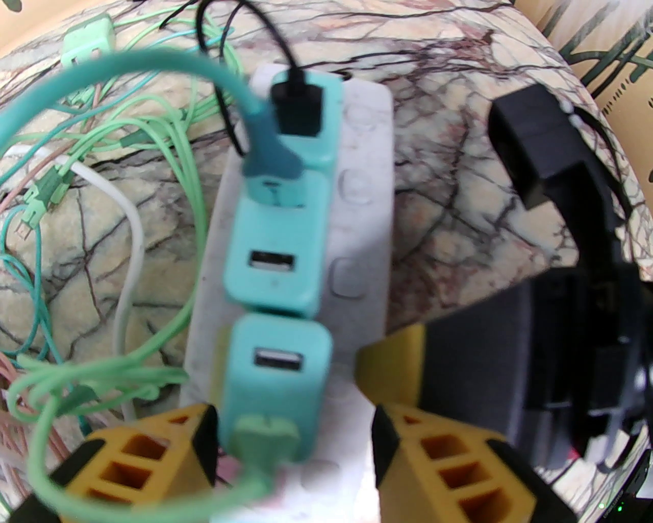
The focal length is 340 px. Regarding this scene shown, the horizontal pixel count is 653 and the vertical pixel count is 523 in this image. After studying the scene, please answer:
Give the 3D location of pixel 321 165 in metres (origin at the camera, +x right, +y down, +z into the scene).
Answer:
(0.007, -0.026, 0.102)

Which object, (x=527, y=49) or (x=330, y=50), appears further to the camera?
(x=527, y=49)

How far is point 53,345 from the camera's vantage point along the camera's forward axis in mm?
137

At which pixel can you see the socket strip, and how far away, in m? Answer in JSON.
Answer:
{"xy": [363, 204], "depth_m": 0.148}

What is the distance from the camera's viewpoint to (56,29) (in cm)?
20.6

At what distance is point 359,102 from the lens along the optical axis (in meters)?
0.17

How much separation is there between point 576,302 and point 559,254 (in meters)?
0.16

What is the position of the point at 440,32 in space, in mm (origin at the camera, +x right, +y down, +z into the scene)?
(132, -204, 245)

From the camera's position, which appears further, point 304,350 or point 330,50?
point 330,50

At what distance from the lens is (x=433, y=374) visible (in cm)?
8.9

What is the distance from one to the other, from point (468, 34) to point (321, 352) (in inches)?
13.40

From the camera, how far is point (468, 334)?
8.6 centimetres

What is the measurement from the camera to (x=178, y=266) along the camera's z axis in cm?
16.1

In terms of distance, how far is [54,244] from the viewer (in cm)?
15.4

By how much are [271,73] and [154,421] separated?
173 millimetres

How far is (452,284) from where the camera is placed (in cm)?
17.4

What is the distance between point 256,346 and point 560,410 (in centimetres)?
9.5

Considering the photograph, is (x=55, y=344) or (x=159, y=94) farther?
(x=159, y=94)
